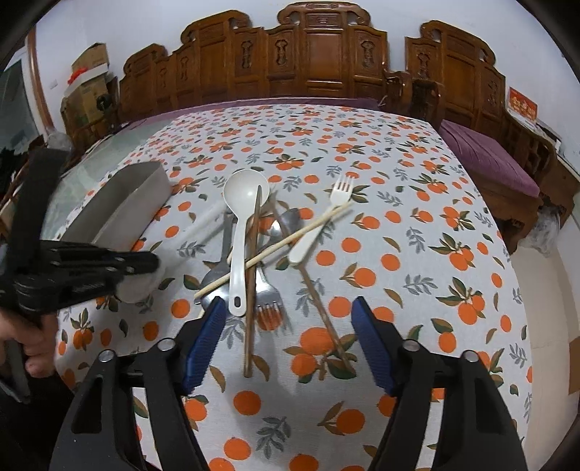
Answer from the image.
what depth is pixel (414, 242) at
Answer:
Estimated at 223 millimeters.
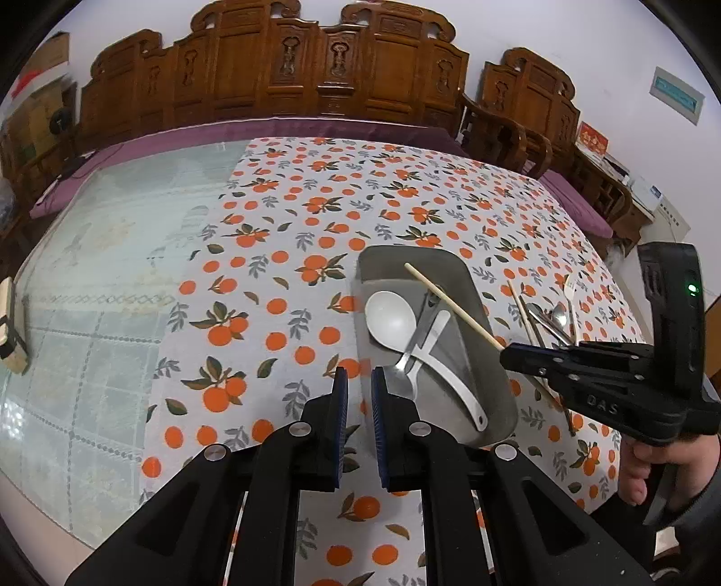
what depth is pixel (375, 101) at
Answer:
Estimated at 987 millimeters.
